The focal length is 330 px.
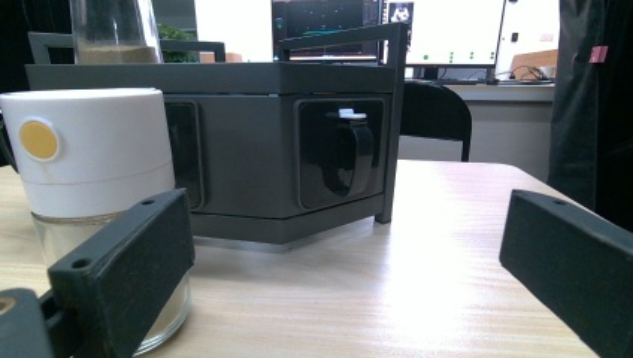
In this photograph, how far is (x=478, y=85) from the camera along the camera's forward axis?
1.542 metres

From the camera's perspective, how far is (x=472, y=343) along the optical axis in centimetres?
16.1

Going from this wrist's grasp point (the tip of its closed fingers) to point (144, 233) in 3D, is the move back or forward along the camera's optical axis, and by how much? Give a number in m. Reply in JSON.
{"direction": "back", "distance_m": 0.043}

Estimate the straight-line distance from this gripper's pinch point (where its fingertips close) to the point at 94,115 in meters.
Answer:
0.093

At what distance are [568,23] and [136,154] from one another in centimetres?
160.5

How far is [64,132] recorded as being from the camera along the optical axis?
4.51 inches

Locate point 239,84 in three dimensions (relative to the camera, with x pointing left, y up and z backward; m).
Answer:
(0.047, 0.060, -0.202)

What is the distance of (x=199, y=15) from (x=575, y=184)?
410.9 centimetres

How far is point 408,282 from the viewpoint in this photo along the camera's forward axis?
0.211m

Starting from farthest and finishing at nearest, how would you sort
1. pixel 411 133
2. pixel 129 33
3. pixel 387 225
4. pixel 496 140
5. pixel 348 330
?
1. pixel 496 140
2. pixel 411 133
3. pixel 387 225
4. pixel 129 33
5. pixel 348 330

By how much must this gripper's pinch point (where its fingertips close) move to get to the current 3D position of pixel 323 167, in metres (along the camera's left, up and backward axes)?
(0.003, 0.017, -0.117)

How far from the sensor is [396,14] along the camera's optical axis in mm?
1738

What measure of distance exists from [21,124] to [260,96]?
11.6cm

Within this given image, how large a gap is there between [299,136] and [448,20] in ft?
6.013

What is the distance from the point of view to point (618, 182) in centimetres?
114.2

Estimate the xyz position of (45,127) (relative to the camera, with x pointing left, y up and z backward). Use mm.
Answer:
(95, 19, -114)

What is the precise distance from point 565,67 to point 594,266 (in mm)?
1535

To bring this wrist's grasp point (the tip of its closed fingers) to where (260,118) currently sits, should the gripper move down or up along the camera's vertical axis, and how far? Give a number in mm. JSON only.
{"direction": "up", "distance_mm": 47}

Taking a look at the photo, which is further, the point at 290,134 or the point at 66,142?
the point at 290,134

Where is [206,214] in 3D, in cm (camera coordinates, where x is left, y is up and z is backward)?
(7.8, -2.4, -23.4)

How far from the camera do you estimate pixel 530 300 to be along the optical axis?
0.195 metres

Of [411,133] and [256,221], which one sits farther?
[411,133]

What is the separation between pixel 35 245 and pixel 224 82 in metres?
0.211

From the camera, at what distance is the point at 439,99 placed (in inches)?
38.02

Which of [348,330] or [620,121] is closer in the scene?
[348,330]

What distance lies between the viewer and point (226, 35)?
3.880m

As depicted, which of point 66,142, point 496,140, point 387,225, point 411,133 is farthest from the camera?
point 496,140
